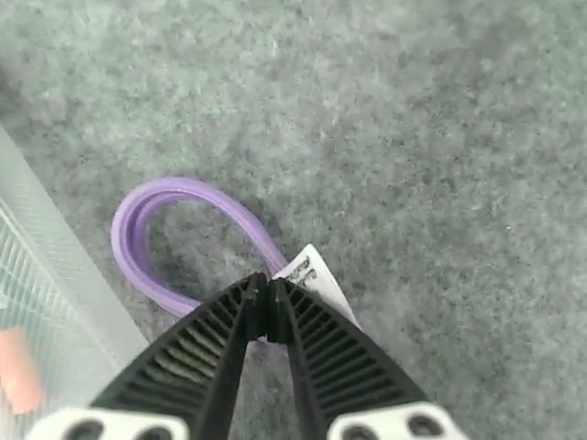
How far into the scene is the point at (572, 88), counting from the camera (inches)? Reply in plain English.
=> The depth is 5.6 inches.
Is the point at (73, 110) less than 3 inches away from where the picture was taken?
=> No
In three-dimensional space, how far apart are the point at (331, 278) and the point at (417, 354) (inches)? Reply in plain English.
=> Roughly 1.5 inches.
